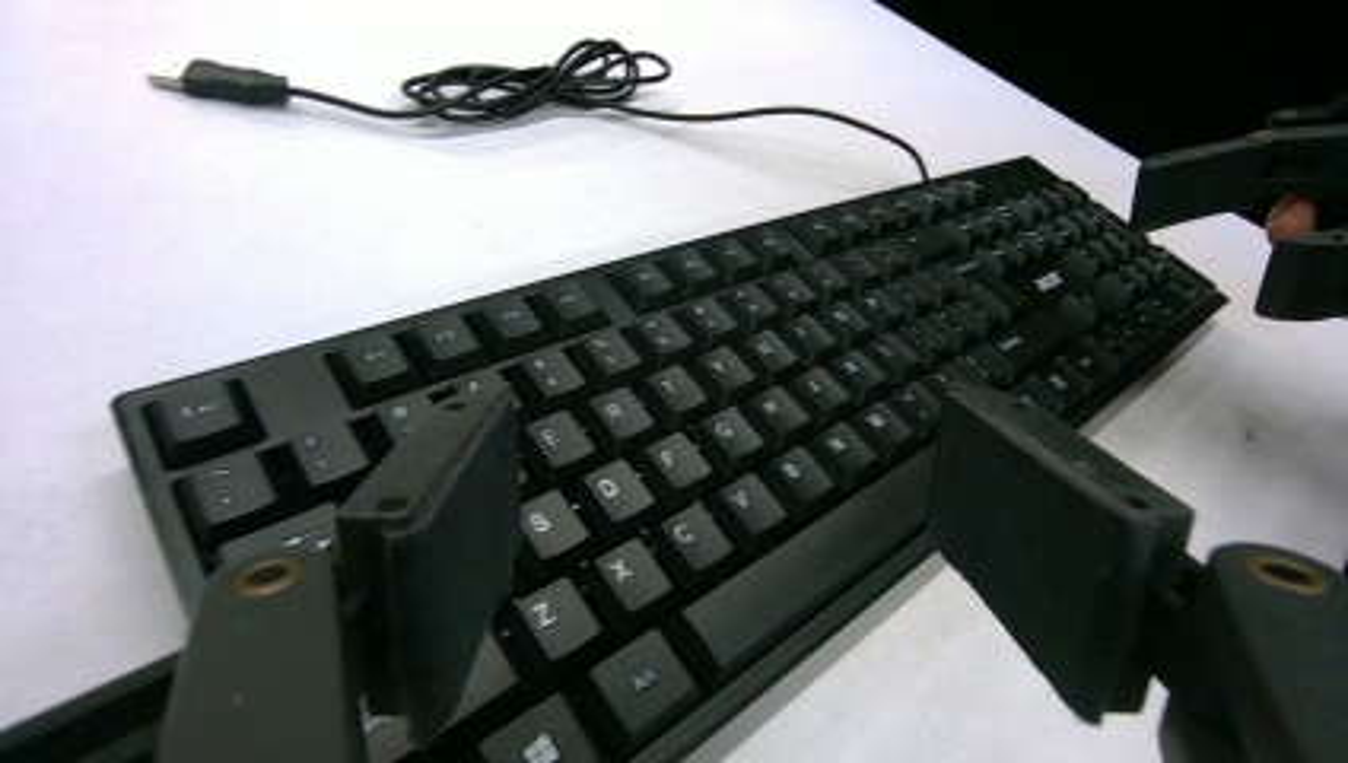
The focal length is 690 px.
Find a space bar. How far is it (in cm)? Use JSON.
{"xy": [742, 618], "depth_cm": 15.3}
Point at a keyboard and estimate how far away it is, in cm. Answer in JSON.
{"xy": [732, 367], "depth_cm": 20.2}
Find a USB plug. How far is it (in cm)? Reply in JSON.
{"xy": [198, 77], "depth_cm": 25.5}
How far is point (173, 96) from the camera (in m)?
0.26
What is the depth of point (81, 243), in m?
0.20
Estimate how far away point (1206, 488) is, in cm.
25.8
